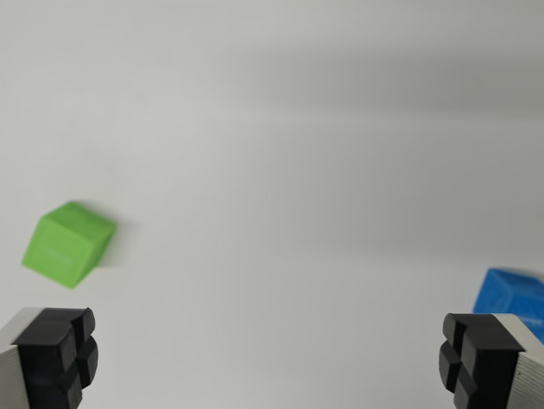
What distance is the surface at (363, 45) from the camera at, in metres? 0.400 m
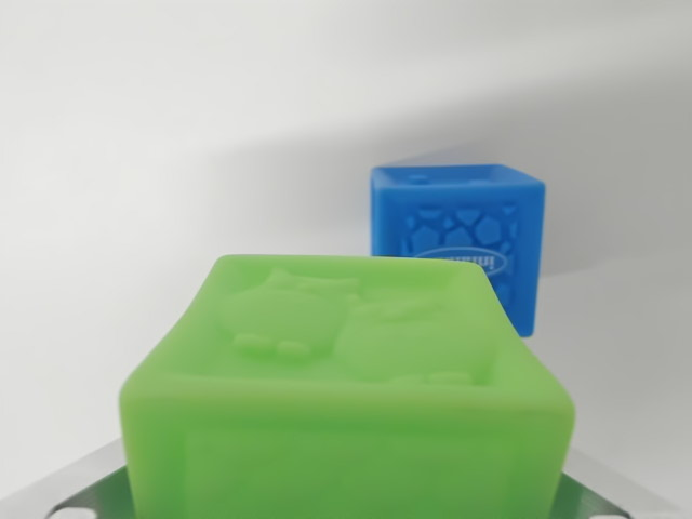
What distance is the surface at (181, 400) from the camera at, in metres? 0.070 m
